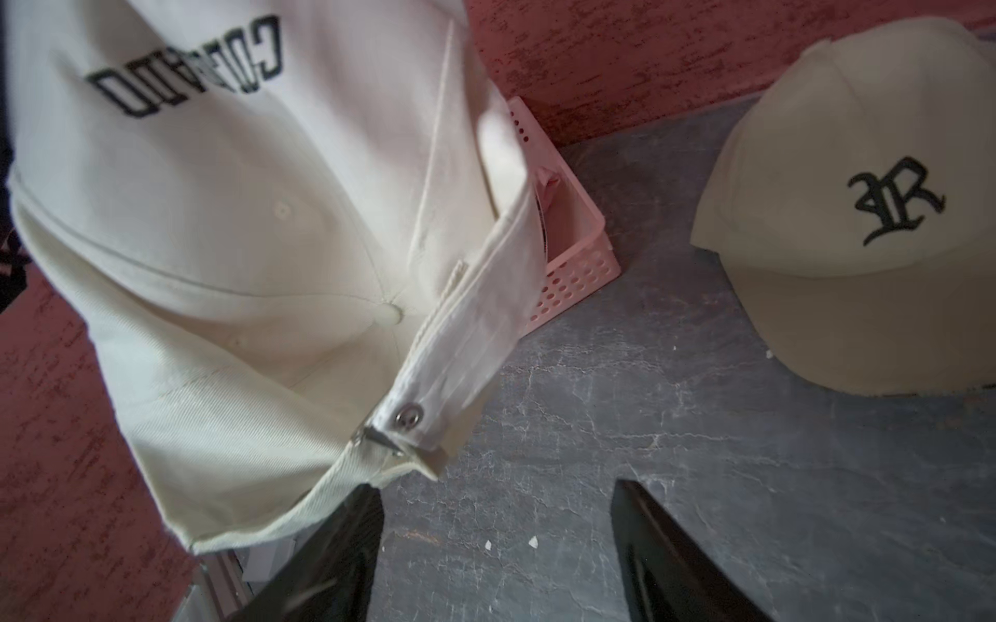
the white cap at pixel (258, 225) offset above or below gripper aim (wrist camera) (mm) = up: 50
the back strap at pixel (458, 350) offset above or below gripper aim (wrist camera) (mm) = up: 31
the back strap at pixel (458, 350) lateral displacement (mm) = left: 10
